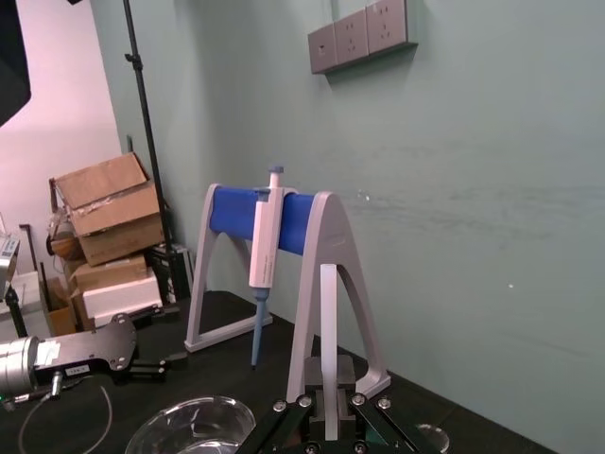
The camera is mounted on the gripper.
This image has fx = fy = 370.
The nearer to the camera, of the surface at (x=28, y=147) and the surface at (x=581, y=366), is the surface at (x=581, y=366).
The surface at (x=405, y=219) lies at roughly 30.7 in from the camera.
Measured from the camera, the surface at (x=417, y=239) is 30.2 in away.
